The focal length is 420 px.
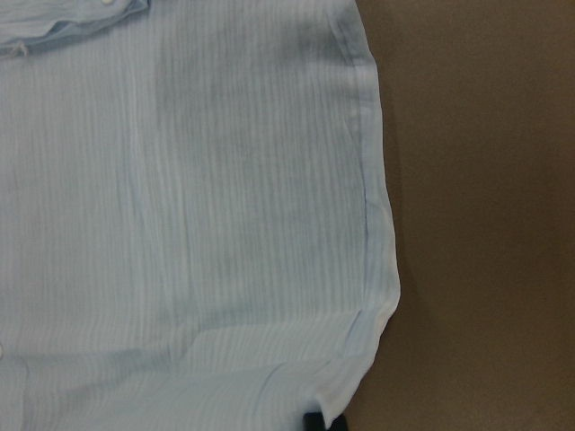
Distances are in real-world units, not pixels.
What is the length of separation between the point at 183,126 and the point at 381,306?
0.171 m

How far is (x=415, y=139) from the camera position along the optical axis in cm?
24.6

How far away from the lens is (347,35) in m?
0.246

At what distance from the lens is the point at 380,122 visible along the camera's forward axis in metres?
0.249

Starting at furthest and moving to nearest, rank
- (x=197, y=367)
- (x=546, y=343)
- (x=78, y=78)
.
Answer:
(x=78, y=78)
(x=197, y=367)
(x=546, y=343)

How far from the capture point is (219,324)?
26.8 centimetres

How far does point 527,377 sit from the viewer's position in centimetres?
23.2

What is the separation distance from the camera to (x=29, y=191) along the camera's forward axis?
0.299 meters

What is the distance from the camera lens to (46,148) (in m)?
0.297

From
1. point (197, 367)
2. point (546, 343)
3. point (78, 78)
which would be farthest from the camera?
point (78, 78)

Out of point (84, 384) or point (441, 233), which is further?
point (84, 384)

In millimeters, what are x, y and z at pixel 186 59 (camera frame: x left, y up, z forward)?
(68, 103, 276)

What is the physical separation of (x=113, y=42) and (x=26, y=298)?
19.2 cm

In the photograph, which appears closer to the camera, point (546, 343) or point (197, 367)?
point (546, 343)

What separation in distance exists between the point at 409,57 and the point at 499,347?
17.7 centimetres

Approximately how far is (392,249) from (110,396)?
8.37 inches

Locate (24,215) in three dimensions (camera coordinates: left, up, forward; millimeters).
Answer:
(191, -1, 300)

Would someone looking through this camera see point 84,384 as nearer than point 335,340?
No

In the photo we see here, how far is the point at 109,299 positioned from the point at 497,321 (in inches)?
9.69

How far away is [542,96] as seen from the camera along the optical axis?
9.14 inches

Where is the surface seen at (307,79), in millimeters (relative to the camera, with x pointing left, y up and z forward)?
(-12, 84, 258)

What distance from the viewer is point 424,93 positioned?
0.245 m

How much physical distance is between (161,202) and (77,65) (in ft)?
0.386
